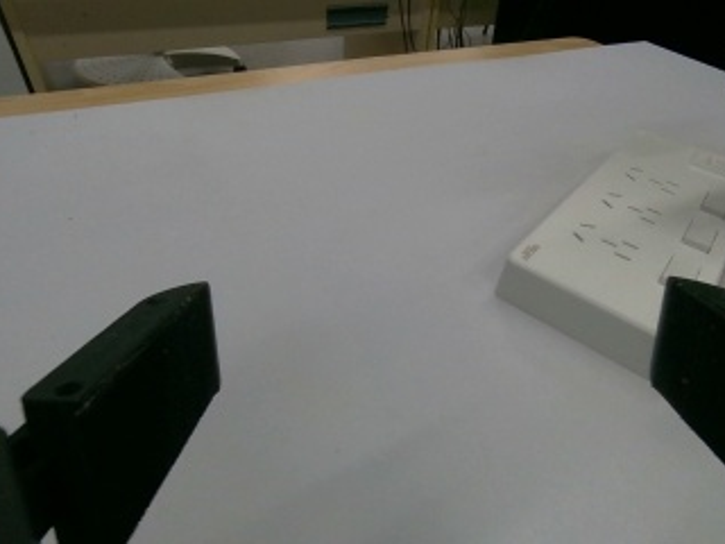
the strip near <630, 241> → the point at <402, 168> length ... 15 centimetres
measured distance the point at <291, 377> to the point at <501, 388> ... 9 centimetres
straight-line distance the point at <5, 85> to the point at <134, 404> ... 143 centimetres
